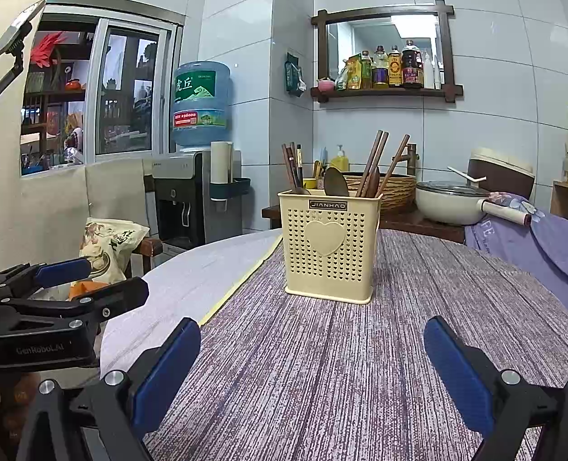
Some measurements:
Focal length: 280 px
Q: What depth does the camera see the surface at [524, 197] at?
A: 77.7 centimeters.
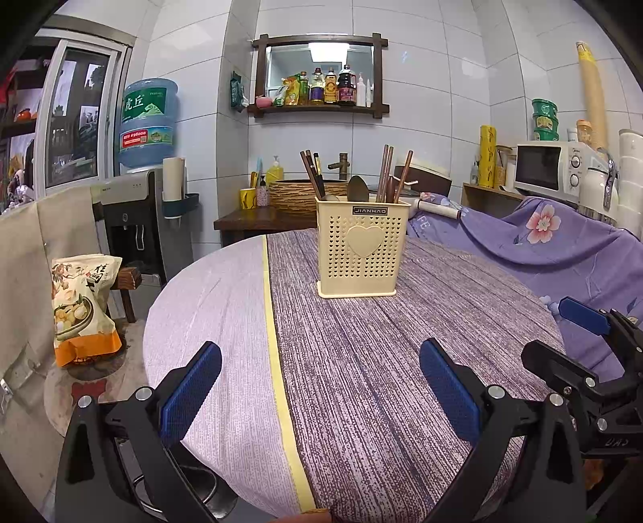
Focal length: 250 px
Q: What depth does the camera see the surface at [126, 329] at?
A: 42.6 centimeters.
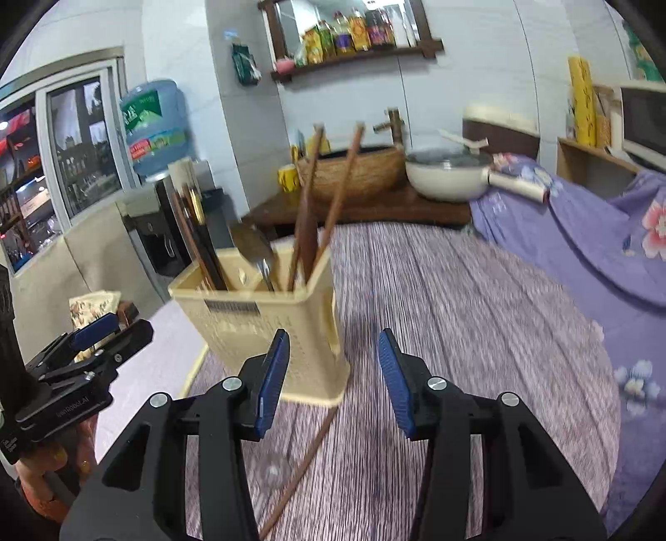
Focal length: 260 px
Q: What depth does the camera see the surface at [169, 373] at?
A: 30.6 centimeters.
